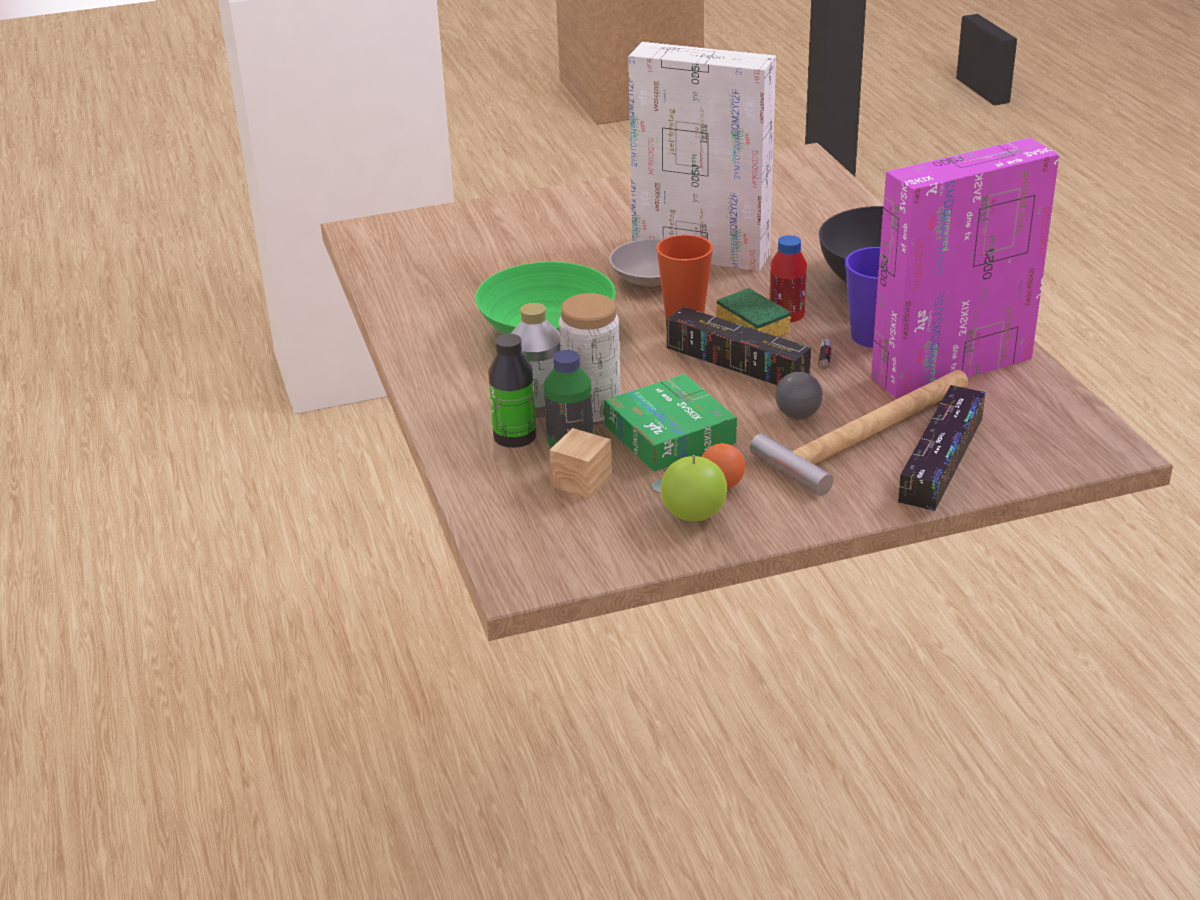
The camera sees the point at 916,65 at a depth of 5.3 meters.
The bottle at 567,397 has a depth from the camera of 1.9 meters.
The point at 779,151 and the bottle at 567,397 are 0.9 meters apart.
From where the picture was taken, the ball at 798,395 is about 1.9 meters away.
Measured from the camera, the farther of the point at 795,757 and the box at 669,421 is the point at 795,757.
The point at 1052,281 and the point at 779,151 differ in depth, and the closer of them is the point at 779,151.
